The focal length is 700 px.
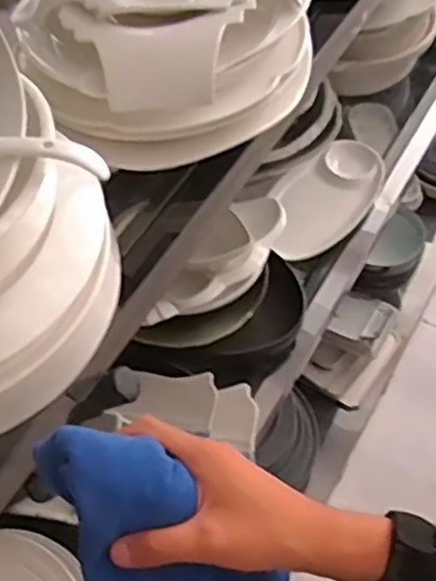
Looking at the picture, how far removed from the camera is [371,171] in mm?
1178

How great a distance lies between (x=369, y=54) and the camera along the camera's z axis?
3.864 feet

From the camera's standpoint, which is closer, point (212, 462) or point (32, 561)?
point (212, 462)

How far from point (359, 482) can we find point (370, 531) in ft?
4.161

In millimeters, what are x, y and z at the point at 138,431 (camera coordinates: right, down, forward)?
(-49, 87, 422)

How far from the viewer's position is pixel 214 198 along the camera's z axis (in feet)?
2.372

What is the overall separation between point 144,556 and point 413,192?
4.931 feet

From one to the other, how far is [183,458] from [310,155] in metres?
0.769

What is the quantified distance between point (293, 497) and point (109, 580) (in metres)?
0.121

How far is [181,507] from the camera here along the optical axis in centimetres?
39.4

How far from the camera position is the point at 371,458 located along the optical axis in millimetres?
1644

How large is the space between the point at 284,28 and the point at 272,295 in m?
0.381

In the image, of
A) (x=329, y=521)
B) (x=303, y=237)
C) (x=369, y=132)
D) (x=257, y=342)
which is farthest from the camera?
(x=369, y=132)

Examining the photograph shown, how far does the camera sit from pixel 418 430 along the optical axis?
5.448 ft

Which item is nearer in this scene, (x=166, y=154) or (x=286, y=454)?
(x=166, y=154)

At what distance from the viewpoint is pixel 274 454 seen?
135.7 centimetres

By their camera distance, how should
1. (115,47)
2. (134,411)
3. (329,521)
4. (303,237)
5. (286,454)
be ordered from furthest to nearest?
(286,454), (303,237), (134,411), (115,47), (329,521)

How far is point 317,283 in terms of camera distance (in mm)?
1144

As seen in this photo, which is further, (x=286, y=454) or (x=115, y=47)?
(x=286, y=454)

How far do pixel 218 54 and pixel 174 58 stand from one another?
0.129 ft

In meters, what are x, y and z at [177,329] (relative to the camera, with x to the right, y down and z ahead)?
(-0.054, 0.052, 0.919)

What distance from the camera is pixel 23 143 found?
0.453 metres

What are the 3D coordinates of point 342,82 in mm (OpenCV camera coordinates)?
(207, -349, 1216)
